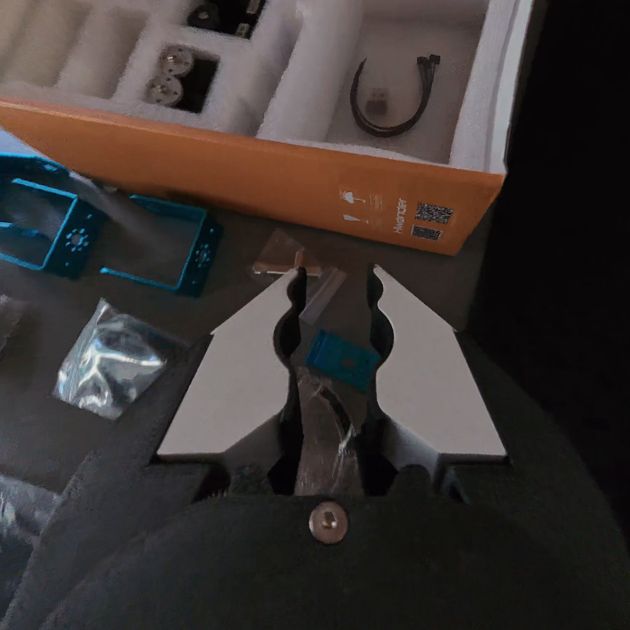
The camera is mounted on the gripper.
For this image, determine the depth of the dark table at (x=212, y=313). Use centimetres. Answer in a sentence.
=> The distance from the camera to the dark table at (x=212, y=313) is 22.8 centimetres.
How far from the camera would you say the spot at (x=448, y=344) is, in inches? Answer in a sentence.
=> The spot at (x=448, y=344) lies at roughly 3.5 inches from the camera.
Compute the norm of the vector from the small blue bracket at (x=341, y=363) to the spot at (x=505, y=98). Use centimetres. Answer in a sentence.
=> Going straight from the small blue bracket at (x=341, y=363) to the spot at (x=505, y=98) covers 16.0 centimetres.
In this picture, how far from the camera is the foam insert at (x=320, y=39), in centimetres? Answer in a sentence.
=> Measured from the camera, the foam insert at (x=320, y=39) is 17.5 centimetres away.
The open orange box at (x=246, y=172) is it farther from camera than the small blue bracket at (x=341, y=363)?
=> No.
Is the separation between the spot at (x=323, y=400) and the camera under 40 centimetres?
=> Yes.
